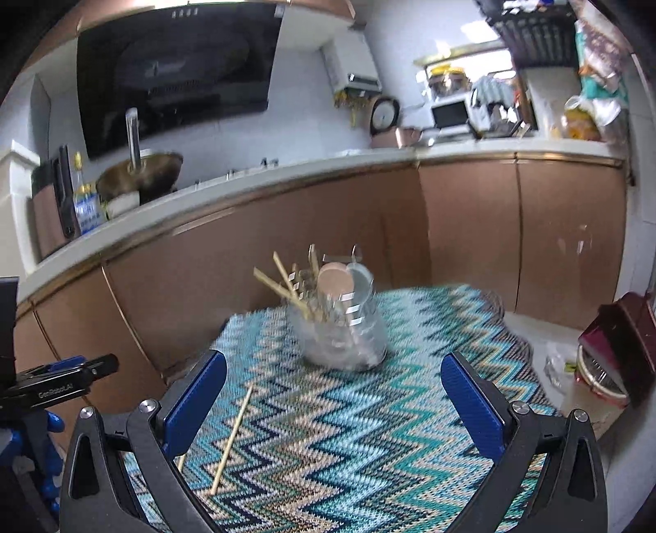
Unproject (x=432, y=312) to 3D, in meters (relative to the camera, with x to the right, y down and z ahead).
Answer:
(0.182, 0.061, 0.441)

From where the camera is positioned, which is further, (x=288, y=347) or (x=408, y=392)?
(x=288, y=347)

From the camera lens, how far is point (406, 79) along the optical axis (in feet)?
4.098

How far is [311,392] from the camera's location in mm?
335

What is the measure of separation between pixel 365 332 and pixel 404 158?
85.2cm

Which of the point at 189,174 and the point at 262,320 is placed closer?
the point at 262,320

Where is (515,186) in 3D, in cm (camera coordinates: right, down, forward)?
(65.5, -33.6, 69.4)

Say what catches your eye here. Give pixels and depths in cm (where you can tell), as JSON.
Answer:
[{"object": "jar", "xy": [340, 328], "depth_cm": 33.6}, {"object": "white countertop", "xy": [246, 181], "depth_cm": 56.5}, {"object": "dark red box", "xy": [615, 340]}]

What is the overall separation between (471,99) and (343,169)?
2.679 ft

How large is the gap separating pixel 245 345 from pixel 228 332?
3.59 inches

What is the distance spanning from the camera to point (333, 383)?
34.4cm

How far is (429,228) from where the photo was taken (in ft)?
3.553

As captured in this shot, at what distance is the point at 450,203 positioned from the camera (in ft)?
3.103

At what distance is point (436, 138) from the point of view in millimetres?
954

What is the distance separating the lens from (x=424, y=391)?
0.947 feet

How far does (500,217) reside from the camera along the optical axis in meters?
0.796

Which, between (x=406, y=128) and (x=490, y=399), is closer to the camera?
(x=490, y=399)

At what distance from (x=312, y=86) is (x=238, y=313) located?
1.367 m
